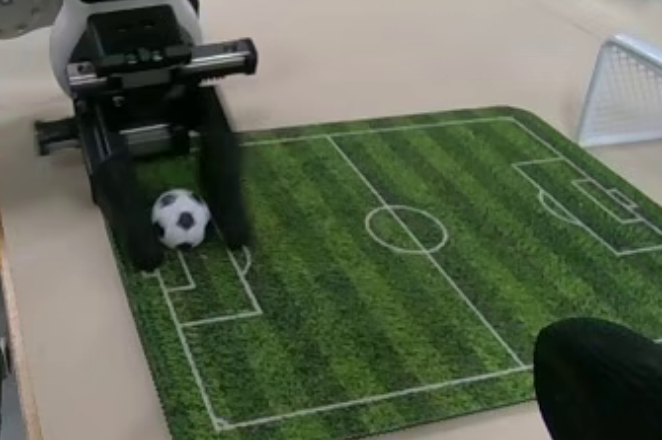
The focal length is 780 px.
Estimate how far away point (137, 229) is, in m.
0.291
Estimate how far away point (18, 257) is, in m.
0.297
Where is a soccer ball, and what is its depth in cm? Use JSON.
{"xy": [182, 218], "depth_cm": 29.8}
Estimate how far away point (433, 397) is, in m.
0.243
